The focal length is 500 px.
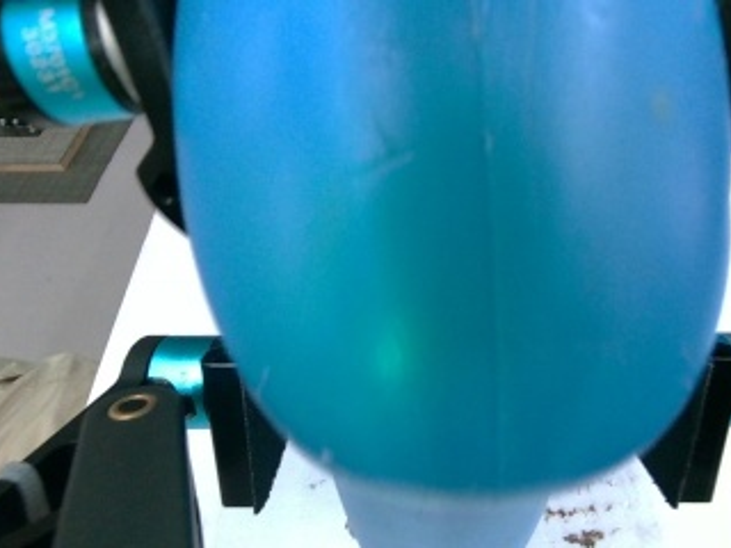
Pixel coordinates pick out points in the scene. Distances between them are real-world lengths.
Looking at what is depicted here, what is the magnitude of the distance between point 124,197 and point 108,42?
145.3 centimetres

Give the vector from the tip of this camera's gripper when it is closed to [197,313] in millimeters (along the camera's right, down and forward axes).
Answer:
(-112, 17, 180)

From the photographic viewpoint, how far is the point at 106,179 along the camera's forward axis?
1.415m

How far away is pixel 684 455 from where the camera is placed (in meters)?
0.074

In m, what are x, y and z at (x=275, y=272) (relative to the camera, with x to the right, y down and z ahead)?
(-0.008, 0.000, 0.046)

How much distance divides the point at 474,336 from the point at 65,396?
0.428 meters

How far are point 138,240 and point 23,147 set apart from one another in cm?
55.8

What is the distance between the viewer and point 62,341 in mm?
1107

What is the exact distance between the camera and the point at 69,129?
151.9 centimetres

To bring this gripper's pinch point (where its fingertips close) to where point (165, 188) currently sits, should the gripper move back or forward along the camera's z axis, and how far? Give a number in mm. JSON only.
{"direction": "back", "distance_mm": 43}

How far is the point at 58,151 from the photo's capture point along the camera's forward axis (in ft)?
4.792

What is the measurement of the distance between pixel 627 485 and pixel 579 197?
222 mm

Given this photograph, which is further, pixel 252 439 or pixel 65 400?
pixel 65 400

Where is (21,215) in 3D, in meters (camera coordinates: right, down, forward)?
(-0.903, -0.154, 1.355)

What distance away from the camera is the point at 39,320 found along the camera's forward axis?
3.759 ft

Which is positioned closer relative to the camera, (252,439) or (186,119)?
(186,119)

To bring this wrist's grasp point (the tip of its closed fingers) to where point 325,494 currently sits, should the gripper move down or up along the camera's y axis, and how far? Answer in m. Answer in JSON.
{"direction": "down", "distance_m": 0.093}

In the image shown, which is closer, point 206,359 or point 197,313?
point 206,359

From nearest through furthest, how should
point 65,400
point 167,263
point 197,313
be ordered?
point 197,313 < point 167,263 < point 65,400

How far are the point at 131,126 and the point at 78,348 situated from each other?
0.771 meters

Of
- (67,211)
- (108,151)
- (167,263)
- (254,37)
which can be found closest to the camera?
(254,37)

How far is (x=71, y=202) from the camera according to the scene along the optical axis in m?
1.371

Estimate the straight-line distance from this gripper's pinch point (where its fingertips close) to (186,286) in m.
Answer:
0.229

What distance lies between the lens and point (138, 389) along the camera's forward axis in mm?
65

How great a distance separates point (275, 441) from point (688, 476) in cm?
6.6

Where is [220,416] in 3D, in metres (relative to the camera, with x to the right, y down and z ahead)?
(-0.021, 0.021, 0.074)

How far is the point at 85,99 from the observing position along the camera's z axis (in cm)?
6.3
